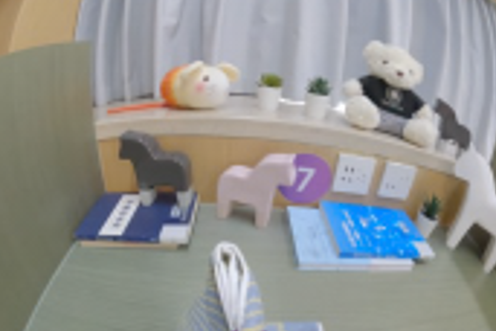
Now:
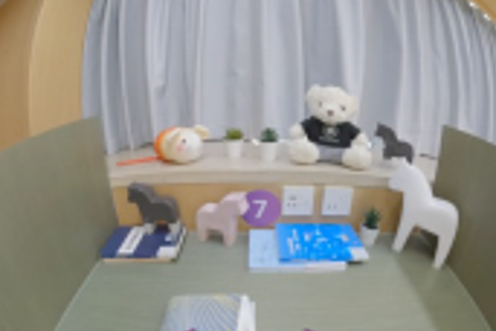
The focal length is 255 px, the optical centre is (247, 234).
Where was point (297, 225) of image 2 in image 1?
[346, 205]
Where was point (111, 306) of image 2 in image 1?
[92, 320]
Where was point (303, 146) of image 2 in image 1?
[365, 106]
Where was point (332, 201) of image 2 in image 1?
[391, 180]
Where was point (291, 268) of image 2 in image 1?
[352, 265]
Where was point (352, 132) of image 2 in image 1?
[416, 102]
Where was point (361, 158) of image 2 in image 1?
[427, 133]
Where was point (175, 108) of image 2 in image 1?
[186, 53]
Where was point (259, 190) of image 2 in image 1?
[308, 154]
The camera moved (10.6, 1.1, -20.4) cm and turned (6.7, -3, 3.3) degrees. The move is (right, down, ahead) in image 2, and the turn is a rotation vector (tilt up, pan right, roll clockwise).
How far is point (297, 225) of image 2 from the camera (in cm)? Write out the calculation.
Match in image 1: (346, 205)
Lens distortion: too large to triangulate
Depth by eye ≈ 73.9 cm
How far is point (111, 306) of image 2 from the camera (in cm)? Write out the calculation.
Match in image 1: (92, 320)
Lens distortion: too large to triangulate
Depth by eye ≈ 50.3 cm
